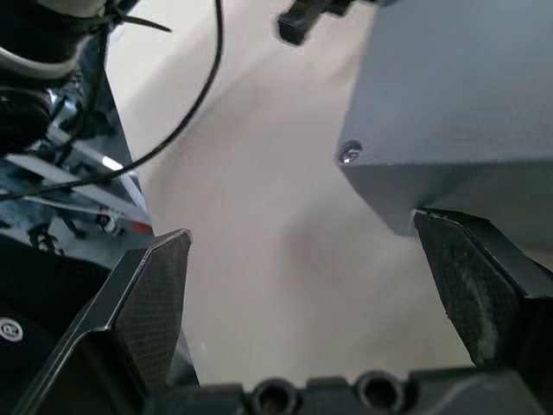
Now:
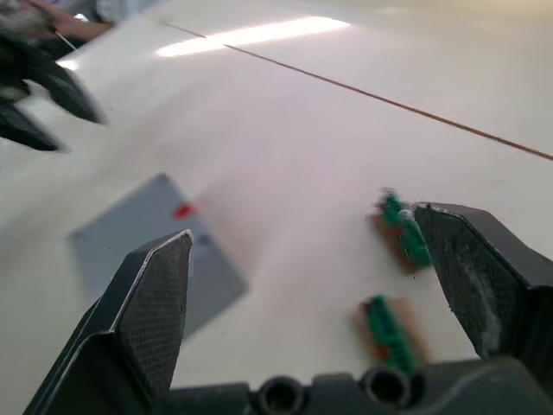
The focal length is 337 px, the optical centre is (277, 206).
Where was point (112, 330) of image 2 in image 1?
on the gripper
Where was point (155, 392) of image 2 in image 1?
on the gripper
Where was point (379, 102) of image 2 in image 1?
out of view
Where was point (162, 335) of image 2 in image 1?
on the gripper
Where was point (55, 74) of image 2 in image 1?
out of view
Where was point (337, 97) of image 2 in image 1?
out of view
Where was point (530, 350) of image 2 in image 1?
on the gripper
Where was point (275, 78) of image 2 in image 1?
out of view
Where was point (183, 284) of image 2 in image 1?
on the gripper
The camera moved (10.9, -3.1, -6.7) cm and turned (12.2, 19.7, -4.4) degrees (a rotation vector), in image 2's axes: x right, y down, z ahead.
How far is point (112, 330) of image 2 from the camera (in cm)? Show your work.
In image 1: it moves with the camera, so can't triangulate
Estimated depth ≈ 5.9 cm
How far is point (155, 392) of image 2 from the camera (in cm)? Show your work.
In image 1: it moves with the camera, so can't triangulate
Estimated depth ≈ 6.7 cm
